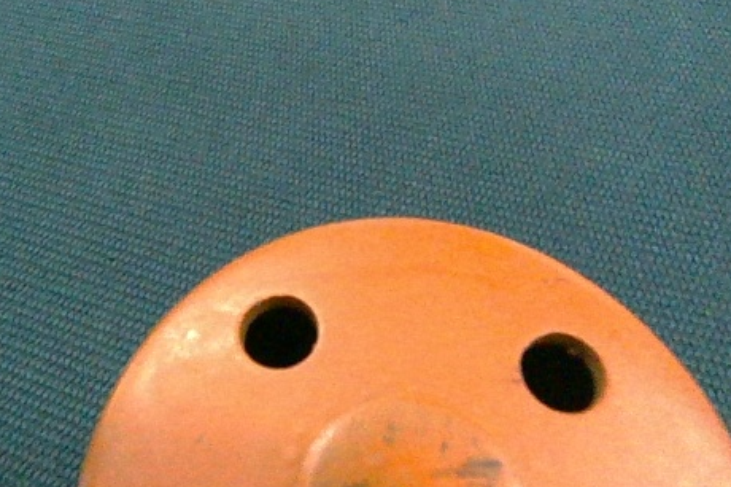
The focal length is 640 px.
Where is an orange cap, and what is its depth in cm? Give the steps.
Location: (429, 435)
Edge pixels: (104, 413), (715, 413)
Size in the image = 715 - 104 = 611 px
True size ≈ 6.5 cm
Distance = focal length · true size / size in the image = 640 · 6.5 / 611 = 6.8 cm
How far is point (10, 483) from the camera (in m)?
0.128
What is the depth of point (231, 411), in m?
0.069
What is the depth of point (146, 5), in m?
0.206
